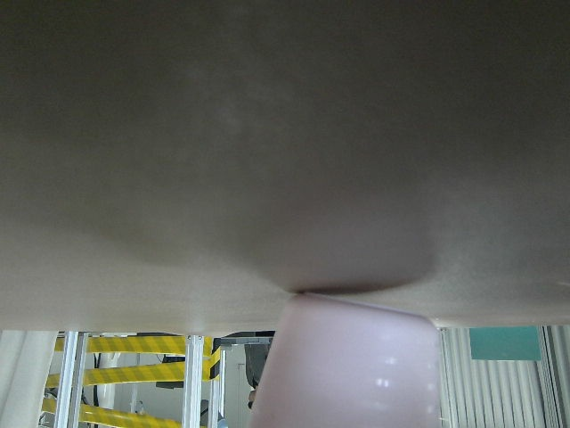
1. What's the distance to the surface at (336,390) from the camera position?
10 cm
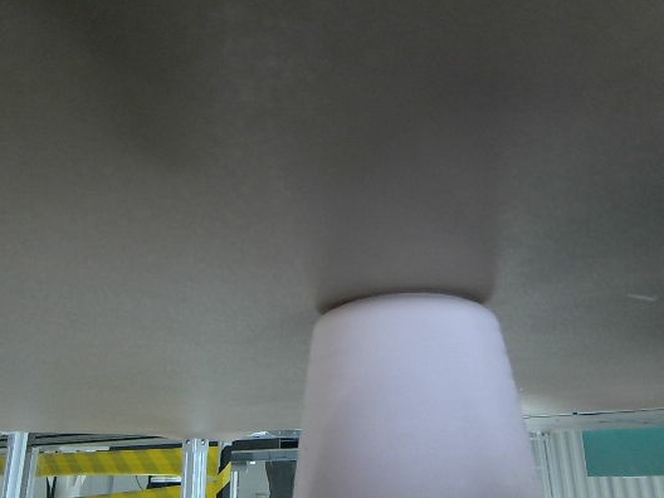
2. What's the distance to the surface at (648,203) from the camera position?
11 cm
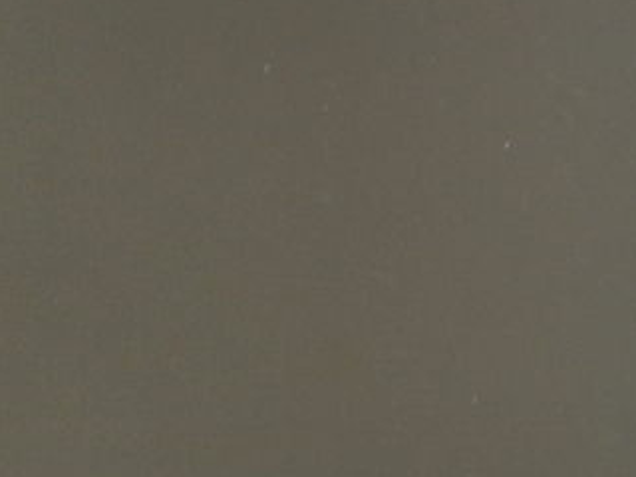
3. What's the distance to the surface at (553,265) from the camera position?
34 cm
